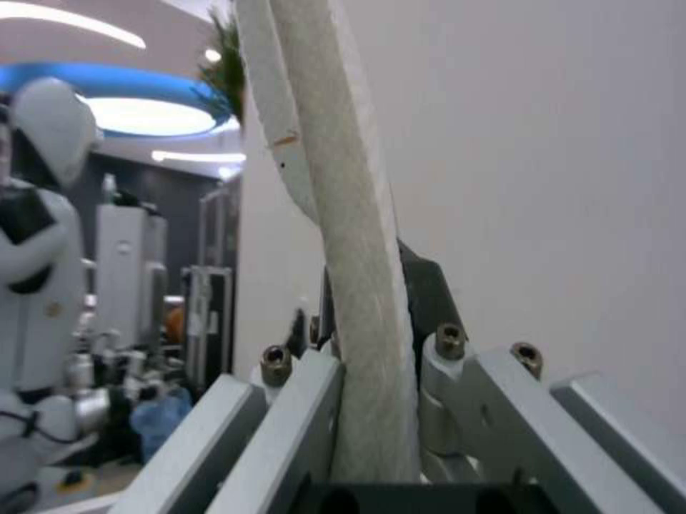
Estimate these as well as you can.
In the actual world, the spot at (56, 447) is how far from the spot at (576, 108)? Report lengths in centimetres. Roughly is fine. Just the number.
105
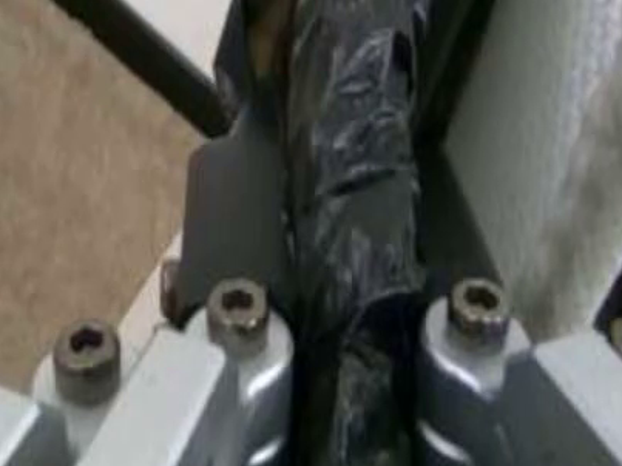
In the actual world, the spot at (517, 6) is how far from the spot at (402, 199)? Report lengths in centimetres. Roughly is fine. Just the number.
6
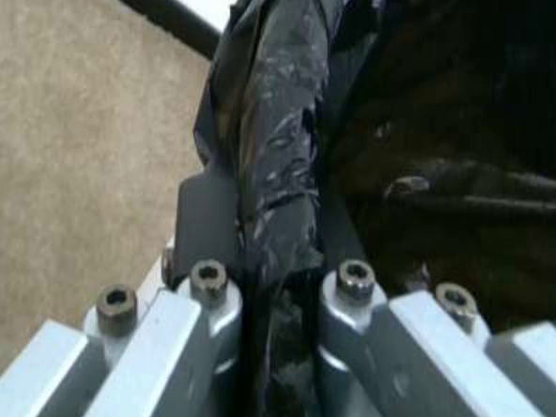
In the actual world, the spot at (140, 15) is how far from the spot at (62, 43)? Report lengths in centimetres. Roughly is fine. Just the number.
17
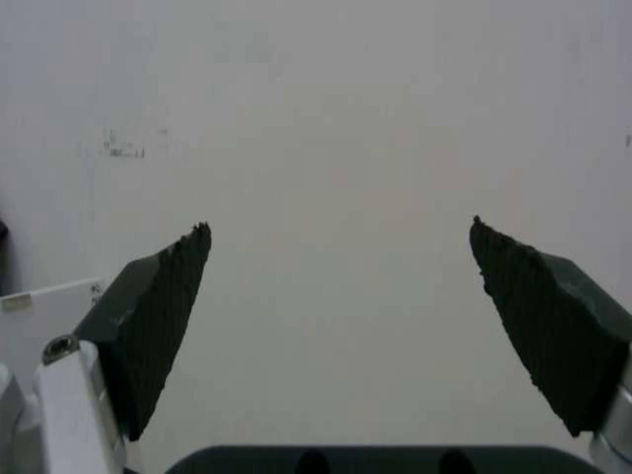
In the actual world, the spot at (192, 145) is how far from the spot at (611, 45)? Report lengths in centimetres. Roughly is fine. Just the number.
60
